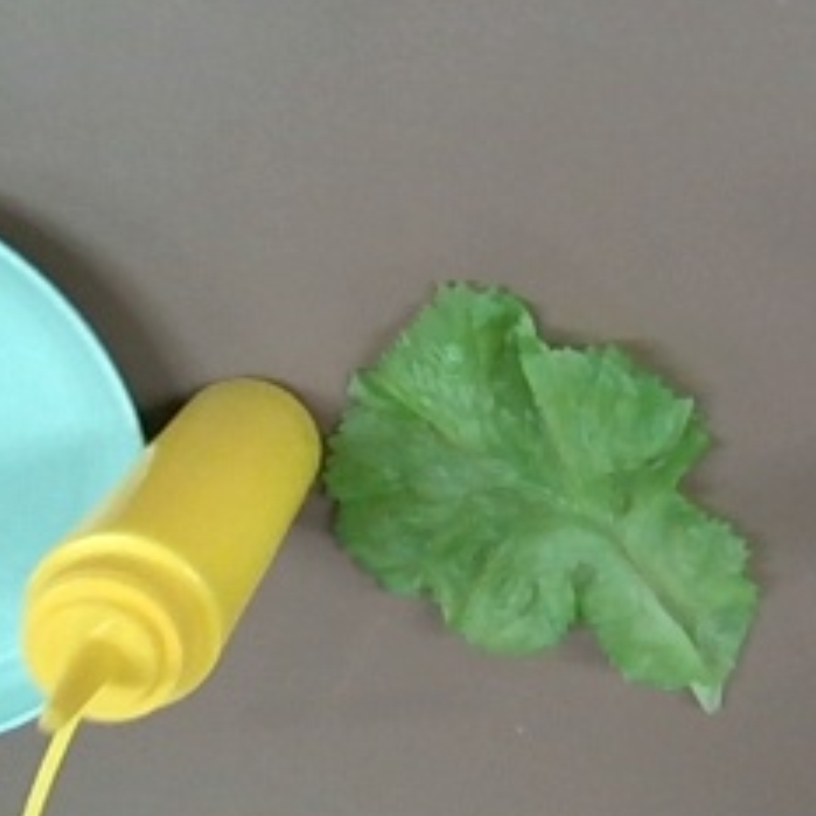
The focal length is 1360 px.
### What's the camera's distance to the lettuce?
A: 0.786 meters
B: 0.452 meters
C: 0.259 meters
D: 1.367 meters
B

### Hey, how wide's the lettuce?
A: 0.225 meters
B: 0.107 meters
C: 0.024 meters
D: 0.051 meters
B

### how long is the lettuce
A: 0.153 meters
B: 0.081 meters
A

